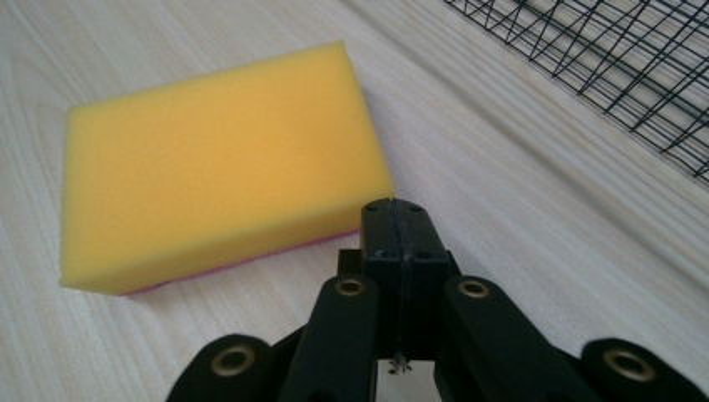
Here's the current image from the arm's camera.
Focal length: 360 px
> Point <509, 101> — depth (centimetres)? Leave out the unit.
16
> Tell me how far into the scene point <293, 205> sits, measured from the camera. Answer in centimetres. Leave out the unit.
12
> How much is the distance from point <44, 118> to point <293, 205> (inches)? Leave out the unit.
6
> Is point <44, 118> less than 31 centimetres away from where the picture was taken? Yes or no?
yes
